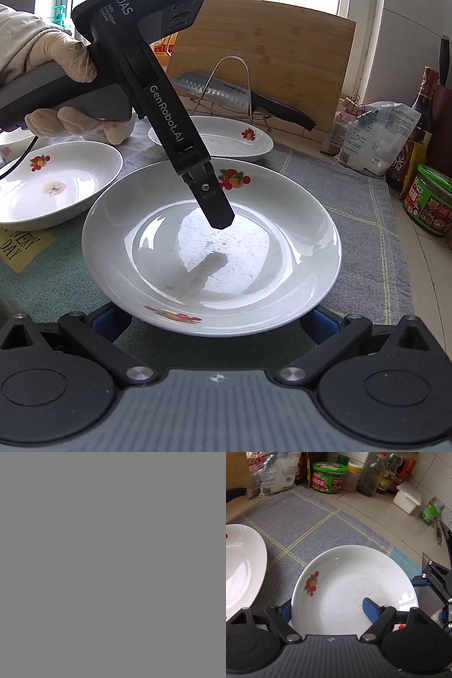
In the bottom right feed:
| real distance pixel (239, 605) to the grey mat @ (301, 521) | 0.195 m |
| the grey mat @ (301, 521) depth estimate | 0.249 m |
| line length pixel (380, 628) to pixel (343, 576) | 0.104 m |
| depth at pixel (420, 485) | 0.564 m |
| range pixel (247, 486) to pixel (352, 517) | 0.268 m |
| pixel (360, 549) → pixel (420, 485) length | 0.785 m |
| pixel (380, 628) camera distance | 0.066 m |
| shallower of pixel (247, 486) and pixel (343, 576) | pixel (343, 576) |
